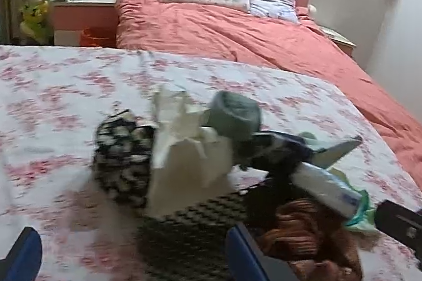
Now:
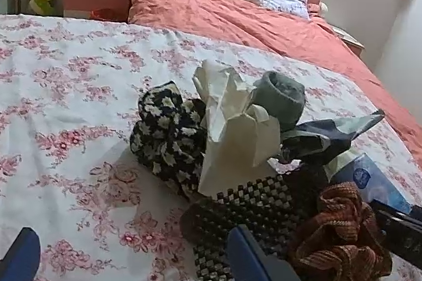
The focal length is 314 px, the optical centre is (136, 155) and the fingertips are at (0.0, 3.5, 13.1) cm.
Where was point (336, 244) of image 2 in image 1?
[290, 259]
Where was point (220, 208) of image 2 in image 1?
[167, 230]
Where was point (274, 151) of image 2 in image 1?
[226, 170]
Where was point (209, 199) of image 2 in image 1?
[157, 222]
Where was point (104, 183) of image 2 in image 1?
[67, 209]
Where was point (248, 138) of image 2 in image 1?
[193, 161]
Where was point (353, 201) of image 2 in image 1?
[311, 215]
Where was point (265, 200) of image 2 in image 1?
[218, 219]
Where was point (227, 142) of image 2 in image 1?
[172, 167]
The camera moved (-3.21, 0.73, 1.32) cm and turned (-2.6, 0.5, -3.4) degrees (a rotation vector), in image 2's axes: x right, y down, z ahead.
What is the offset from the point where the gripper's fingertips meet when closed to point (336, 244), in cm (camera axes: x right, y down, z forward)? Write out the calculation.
In image 1: (290, 259)
Lens distortion: too large to triangulate
Depth ~ 15.2 cm
Right of the camera ~ 11.8 cm
Down from the camera ~ 5.2 cm
Offset = (right, down, depth) - fingertips = (11.8, 5.2, 15.2) - (0.0, 3.5, 13.1) = (11.8, 1.7, 2.1) cm
Would closing now pinch that exact spot? no
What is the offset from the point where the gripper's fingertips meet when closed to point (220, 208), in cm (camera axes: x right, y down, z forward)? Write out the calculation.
In image 1: (167, 230)
Lens distortion: small
Without the rotation = (167, 230) rotated by (2.6, -0.5, 3.4) degrees = (160, 217)
Disparity in x = 160 - 220 = -60 px
Pixels from centre = 160 - 136 = 24 px
Depth = (focal length * move right - pixels from centre * move ahead) / disparity = (314 * (-3.21) - 24 * 1.32) / (-60) = (-1007.94 - 31.68) / (-60) = -1039.62 / (-60) = 17.3 cm
Right of the camera ~ 4.8 cm
Down from the camera ~ 3.0 cm
Offset = (right, down, depth) - fingertips = (4.8, 3.0, 17.3) - (0.0, 3.5, 13.1) = (4.8, -0.5, 4.2) cm
Would closing now pinch that exact spot? no
